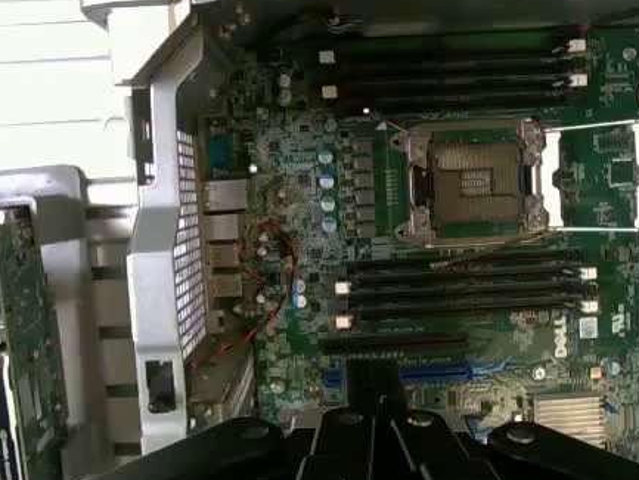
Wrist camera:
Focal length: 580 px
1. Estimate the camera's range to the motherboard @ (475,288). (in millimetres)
The camera is 359 mm from the motherboard @ (475,288).
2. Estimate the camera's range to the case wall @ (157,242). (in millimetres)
The camera is 212 mm from the case wall @ (157,242).
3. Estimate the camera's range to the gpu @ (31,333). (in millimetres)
The camera is 325 mm from the gpu @ (31,333).
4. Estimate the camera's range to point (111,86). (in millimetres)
The camera is 373 mm from point (111,86).
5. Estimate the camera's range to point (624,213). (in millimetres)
The camera is 355 mm from point (624,213).
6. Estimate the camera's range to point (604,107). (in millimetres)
The camera is 350 mm from point (604,107).
